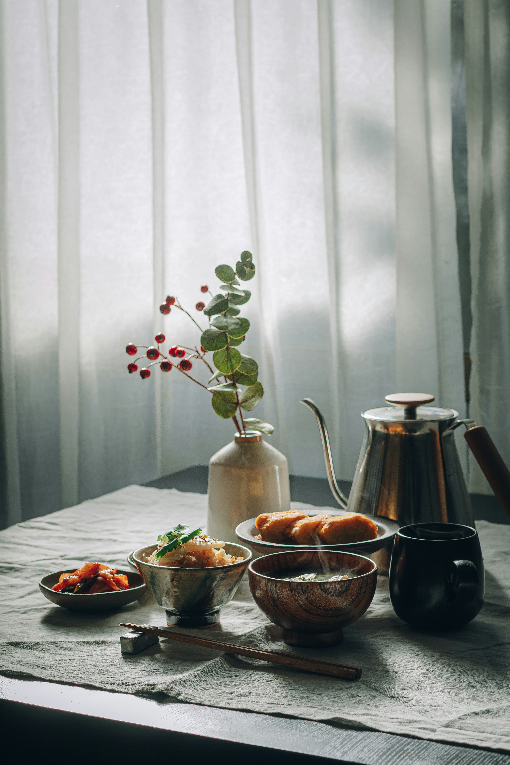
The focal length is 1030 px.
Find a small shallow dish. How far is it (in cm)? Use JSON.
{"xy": [352, 547], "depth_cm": 104.6}
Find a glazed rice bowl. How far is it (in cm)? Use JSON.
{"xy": [193, 581], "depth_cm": 98.9}
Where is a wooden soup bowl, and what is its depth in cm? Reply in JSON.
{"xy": [313, 598], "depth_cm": 92.0}
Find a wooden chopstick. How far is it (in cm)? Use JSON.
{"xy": [256, 652], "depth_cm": 92.6}
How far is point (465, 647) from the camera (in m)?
0.964
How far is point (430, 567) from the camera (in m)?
0.977
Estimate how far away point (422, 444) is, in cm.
114.0
